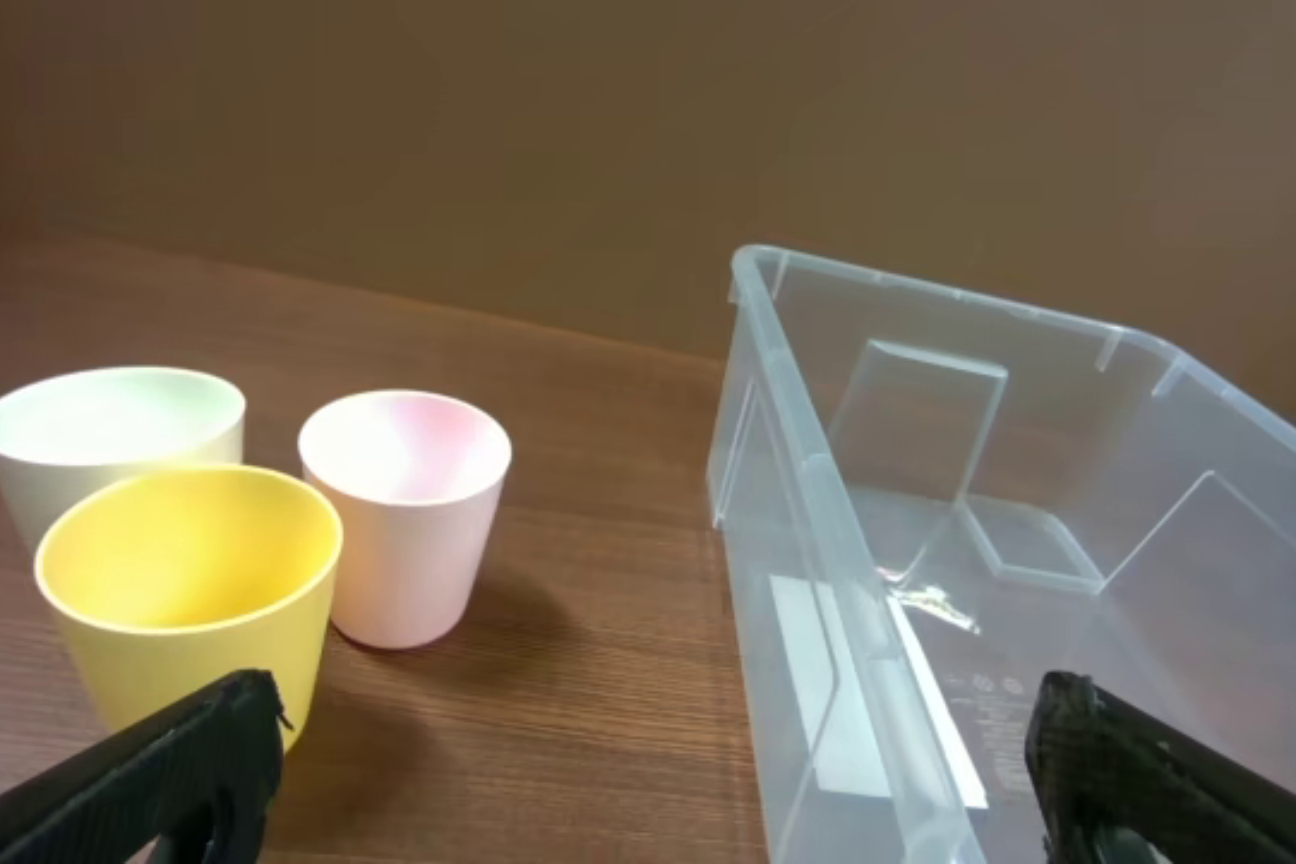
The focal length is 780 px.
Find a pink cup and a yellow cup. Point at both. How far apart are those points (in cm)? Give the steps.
Pink cup: at (404, 447), depth ≈ 32.8 cm
Yellow cup: at (186, 562), depth ≈ 25.4 cm
Gap in the image plane ≈ 6.1 cm
Depth gap = 32.8 − 25.4 = 7.4 cm
Distance = √(gap in the image plane² + depth gap²) = √(6.1² + 7.4²) = 9.6 cm
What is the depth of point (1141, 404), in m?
0.479
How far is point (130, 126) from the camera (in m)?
0.513
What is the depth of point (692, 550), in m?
0.410
